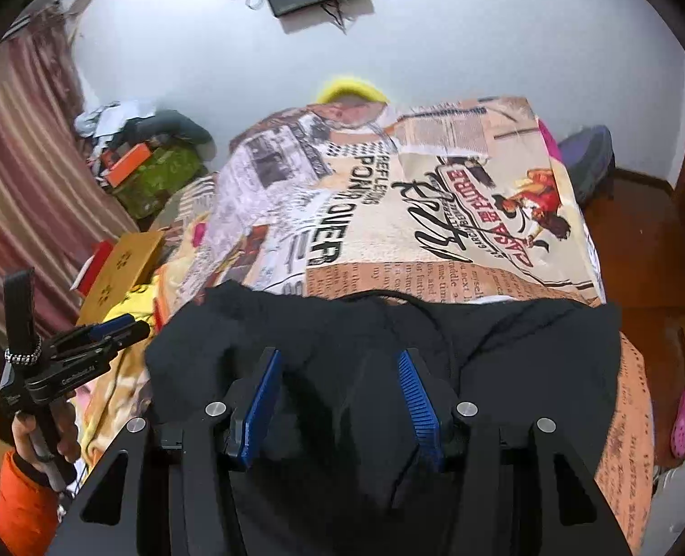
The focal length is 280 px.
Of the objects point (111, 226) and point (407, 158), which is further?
point (111, 226)

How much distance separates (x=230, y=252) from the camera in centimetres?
50.2

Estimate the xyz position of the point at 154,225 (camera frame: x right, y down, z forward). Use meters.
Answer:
(-0.779, -0.226, 0.954)

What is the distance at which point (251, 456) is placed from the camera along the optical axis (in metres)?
0.063

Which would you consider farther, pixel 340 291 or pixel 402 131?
pixel 402 131

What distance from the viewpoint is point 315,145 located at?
54.5cm

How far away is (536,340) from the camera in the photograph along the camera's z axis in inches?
6.39

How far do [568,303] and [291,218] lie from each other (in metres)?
0.356

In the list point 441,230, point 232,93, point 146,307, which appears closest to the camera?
point 441,230

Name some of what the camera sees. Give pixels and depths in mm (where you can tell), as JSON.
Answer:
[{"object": "garment", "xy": [505, 349], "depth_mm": 171}, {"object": "cardboard box", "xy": [120, 277], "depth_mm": 655}, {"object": "wall", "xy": [437, 46]}, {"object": "bed", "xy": [437, 222], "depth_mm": 358}]

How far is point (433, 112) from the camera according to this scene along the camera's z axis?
49.0 cm

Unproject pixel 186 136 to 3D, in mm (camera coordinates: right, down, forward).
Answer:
(-885, -815, 1265)

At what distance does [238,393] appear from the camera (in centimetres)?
8.1

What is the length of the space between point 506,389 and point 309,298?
0.200 meters

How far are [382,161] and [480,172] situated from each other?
0.188 m

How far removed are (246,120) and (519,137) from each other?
1359 millimetres

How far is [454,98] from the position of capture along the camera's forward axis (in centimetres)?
101.5

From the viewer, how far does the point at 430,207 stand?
1.216 ft
